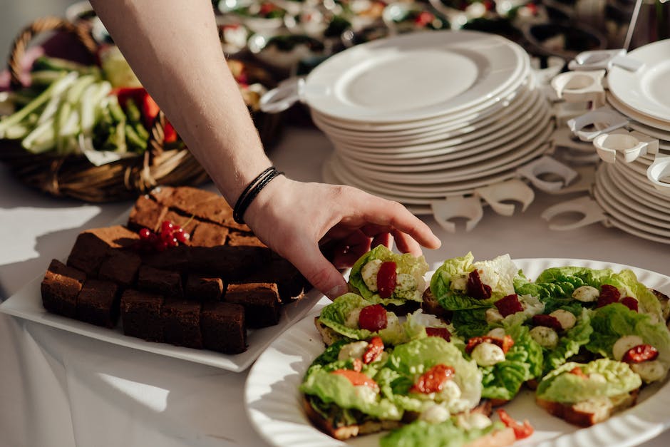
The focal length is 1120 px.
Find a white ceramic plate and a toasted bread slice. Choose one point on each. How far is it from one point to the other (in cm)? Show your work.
White ceramic plate: pixel (414, 75), depth ≈ 125.4 cm
Toasted bread slice: pixel (590, 408), depth ≈ 84.5 cm
Gap in the image plane ≈ 32.1 cm
Depth gap = 125.4 − 84.5 = 40.9 cm
Distance = √(gap in the image plane² + depth gap²) = √(32.1² + 40.9²) = 52.0 cm
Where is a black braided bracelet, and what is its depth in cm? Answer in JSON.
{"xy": [253, 192], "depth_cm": 104.1}
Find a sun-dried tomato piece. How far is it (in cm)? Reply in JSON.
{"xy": [433, 379], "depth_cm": 86.5}
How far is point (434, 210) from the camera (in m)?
1.152
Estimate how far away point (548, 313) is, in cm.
93.7
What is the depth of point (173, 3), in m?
1.056
